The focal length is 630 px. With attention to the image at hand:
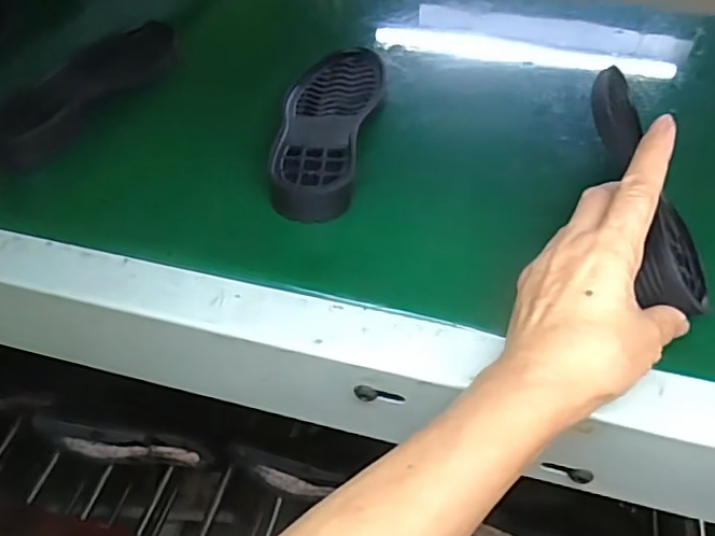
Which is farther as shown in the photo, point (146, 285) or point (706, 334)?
point (706, 334)

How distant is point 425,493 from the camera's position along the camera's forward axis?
238mm

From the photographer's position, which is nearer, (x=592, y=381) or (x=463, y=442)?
(x=463, y=442)

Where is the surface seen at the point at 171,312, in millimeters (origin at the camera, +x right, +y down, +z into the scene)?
(-109, 26, 366)

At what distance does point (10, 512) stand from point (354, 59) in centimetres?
54.7

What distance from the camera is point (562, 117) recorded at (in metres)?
0.511

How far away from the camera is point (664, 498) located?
356 millimetres

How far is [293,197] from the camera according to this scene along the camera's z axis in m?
0.414

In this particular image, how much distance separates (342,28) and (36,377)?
0.619 m

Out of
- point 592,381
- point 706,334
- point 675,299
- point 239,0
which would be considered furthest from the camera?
point 239,0

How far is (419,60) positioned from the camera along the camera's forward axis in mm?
565

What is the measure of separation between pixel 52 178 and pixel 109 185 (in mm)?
58

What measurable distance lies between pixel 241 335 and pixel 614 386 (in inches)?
7.74

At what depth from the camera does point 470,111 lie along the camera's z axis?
516mm

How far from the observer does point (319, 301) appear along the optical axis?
1.216 ft

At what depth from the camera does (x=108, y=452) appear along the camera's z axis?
26.37 inches

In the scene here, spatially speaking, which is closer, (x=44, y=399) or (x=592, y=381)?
(x=592, y=381)

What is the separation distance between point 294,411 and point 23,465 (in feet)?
1.484

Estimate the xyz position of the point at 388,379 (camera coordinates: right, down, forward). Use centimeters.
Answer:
(1.7, 6.1, 34.4)

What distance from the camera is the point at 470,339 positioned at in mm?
351

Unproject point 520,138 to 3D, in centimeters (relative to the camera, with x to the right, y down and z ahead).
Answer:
(12.8, -10.2, 49.0)

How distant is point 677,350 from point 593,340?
0.191 metres

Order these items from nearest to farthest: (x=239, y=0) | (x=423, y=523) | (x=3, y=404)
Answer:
(x=423, y=523), (x=3, y=404), (x=239, y=0)
